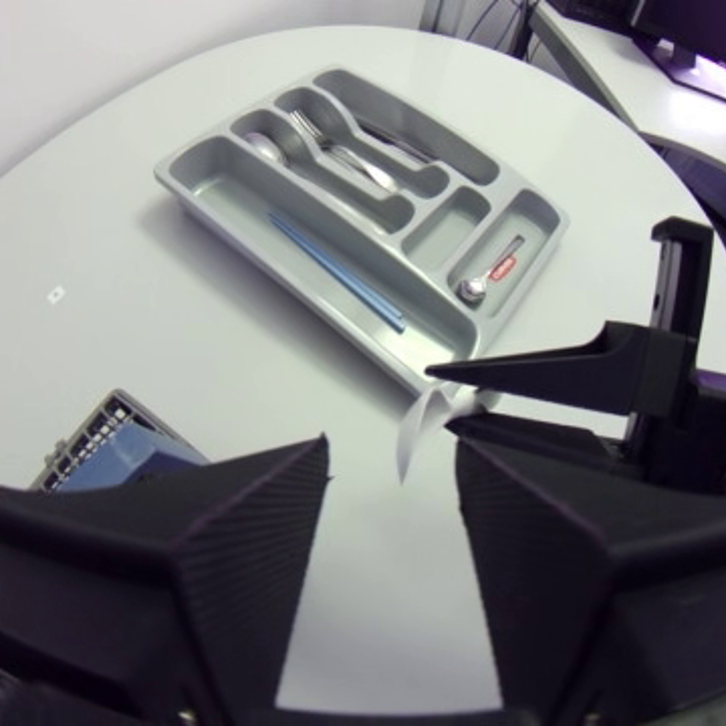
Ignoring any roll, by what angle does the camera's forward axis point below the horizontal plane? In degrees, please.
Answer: ~66°
